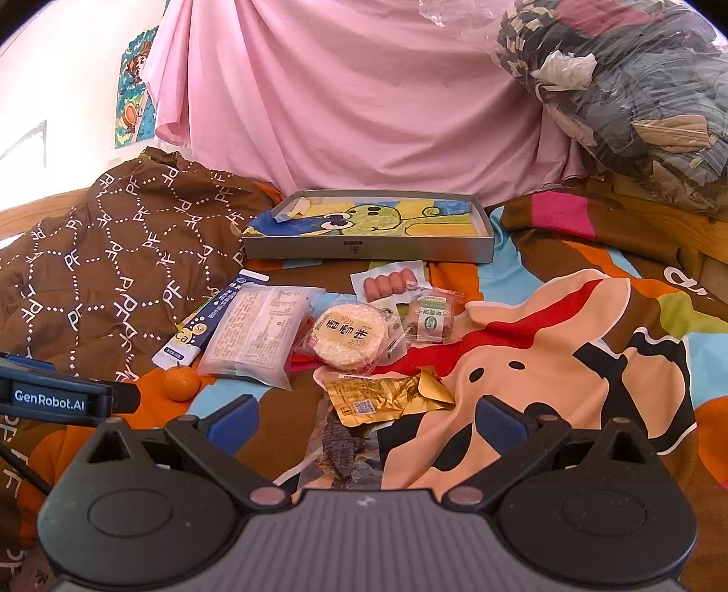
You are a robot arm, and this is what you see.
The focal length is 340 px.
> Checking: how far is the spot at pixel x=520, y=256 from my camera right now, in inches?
16.6 inches
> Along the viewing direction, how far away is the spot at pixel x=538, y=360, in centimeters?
25.6 centimeters
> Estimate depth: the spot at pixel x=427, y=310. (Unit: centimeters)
34.7 centimeters
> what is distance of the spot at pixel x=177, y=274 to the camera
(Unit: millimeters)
387 millimeters
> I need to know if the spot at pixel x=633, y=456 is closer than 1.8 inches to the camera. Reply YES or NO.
NO
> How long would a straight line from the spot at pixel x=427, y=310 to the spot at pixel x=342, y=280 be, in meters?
0.129 meters
